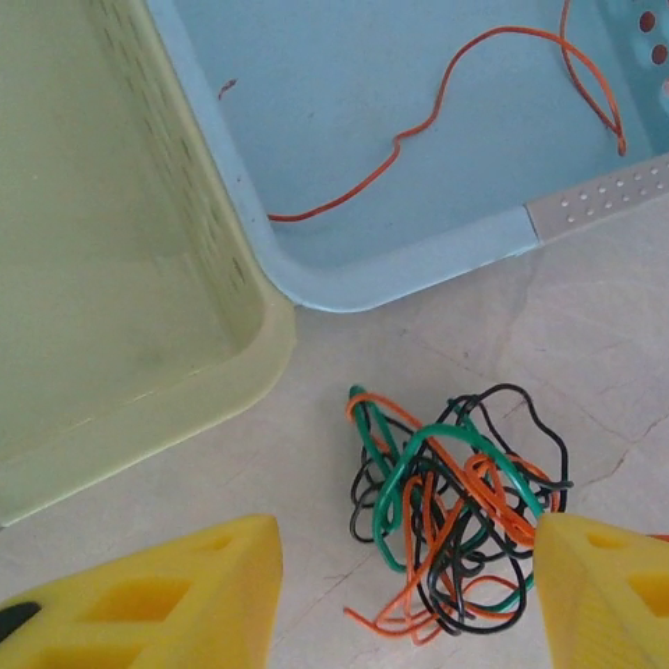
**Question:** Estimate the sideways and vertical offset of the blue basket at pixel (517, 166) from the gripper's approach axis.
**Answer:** Right 0.048 m, up 0.036 m.

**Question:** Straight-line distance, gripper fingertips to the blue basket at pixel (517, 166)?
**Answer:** About 0.180 m.

